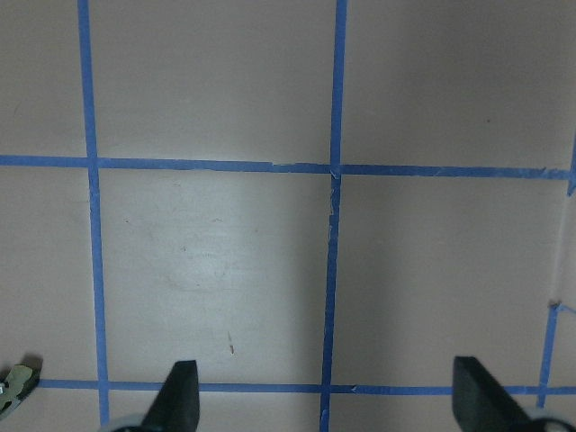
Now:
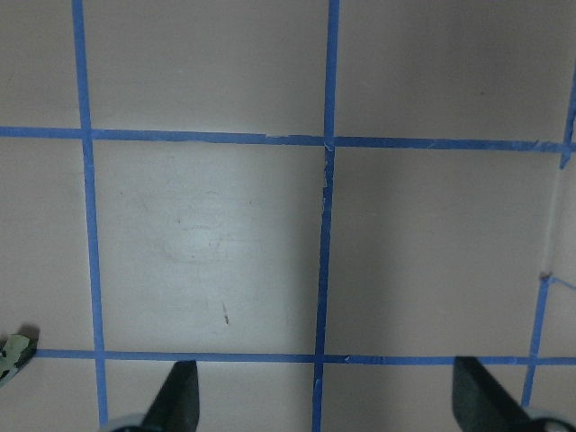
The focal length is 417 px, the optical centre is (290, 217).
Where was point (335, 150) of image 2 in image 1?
[341, 178]
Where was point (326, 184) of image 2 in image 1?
[332, 212]
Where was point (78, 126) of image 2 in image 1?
[85, 155]
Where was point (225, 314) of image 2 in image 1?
[230, 343]
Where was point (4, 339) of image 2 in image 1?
[7, 370]
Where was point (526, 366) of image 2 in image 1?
[535, 396]
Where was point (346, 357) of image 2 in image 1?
[353, 387]
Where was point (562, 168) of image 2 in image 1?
[569, 195]
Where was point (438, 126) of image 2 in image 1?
[445, 154]
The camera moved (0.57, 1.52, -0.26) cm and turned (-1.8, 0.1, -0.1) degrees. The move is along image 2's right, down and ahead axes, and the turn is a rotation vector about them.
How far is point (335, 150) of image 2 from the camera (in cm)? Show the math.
In image 1: (341, 178)
Lens distortion: small
With the camera's turn undone = (341, 178) rotated by (1.8, -0.1, 0.1) degrees = (341, 165)
Shift in y = 165 − 150 = 15 px
Pixels from centre = 165 − 217 = -52 px
Depth = (focal length × move down − pixels from centre × move ahead) / shift = (417 × 1.52 − (-52) × (-0.26)) / 15 = (633.84 − 13.52) / 15 = 620.32 / 15 = 41.4 cm
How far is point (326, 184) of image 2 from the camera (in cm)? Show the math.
In image 1: (332, 212)
Lens distortion: small
With the camera's turn undone = (332, 212) rotated by (1.8, -0.1, 0.1) degrees = (331, 199)
Shift in y = 199 − 184 = 15 px
Pixels from centre = 199 − 217 = -18 px
Depth = (focal length × move down − pixels from centre × move ahead) / shift = (417 × 1.52 − (-18) × (-0.26)) / 15 = (633.84 − 4.68) / 15 = 629.16 / 15 = 41.9 cm
